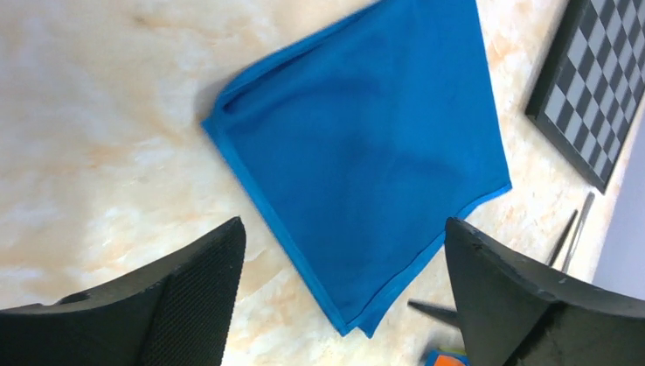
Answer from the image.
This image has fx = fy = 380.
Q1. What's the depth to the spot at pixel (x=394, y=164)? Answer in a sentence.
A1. The range from the camera to the spot at pixel (x=394, y=164) is 32 cm.

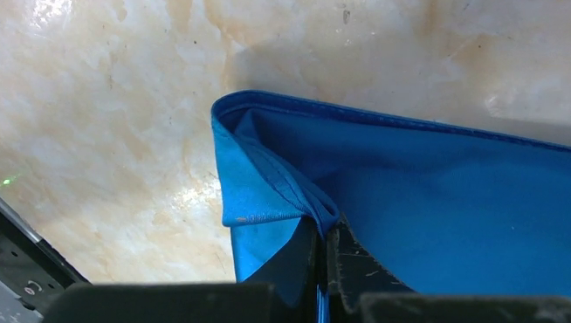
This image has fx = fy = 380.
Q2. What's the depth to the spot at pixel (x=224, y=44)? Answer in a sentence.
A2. The range from the camera to the spot at pixel (x=224, y=44) is 16 cm.

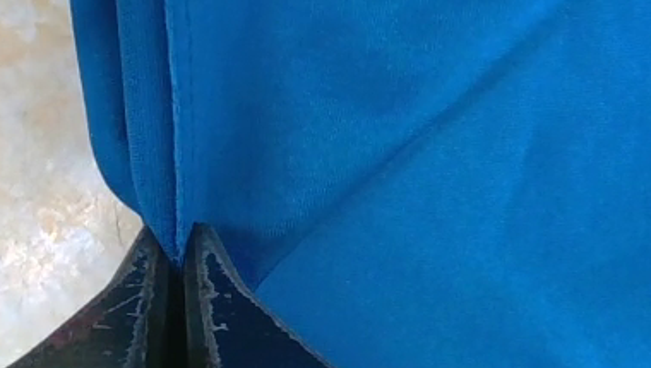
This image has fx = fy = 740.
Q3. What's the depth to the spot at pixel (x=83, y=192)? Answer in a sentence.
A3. The range from the camera to the spot at pixel (x=83, y=192) is 17 cm.

